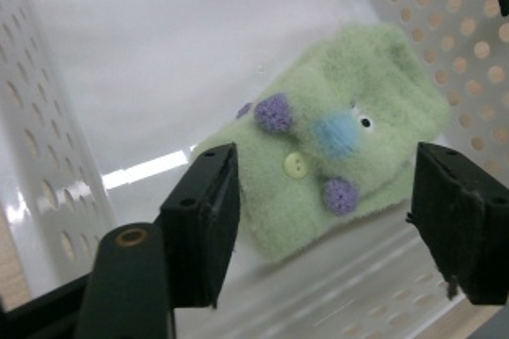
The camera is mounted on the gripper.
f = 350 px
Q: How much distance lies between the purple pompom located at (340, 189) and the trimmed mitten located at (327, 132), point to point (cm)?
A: 2.4 centimeters
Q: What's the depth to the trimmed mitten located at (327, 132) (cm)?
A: 14.5 centimeters
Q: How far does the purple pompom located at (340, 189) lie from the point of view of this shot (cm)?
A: 14.5 centimeters
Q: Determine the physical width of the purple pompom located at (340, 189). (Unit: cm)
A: 1.6 centimeters
